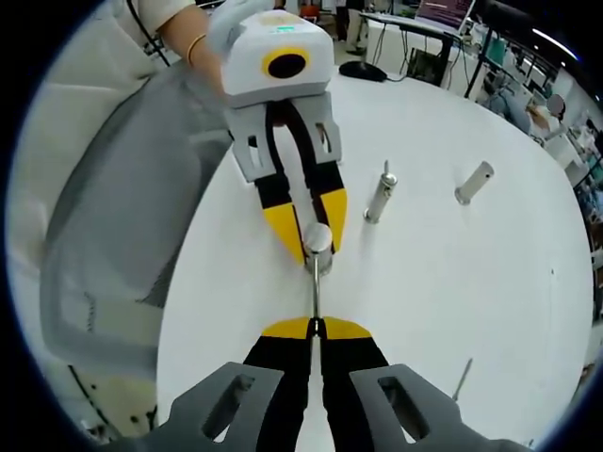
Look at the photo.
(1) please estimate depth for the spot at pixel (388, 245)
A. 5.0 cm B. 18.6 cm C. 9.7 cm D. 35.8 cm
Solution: B.
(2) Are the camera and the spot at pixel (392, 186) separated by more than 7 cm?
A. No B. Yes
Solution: B.
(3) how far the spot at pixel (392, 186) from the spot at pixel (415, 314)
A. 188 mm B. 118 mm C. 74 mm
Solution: B.
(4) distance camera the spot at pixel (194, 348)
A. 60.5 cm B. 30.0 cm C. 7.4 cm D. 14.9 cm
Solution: D.
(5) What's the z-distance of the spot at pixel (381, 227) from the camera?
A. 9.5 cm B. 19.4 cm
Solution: B.
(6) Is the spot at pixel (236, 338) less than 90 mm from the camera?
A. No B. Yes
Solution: A.
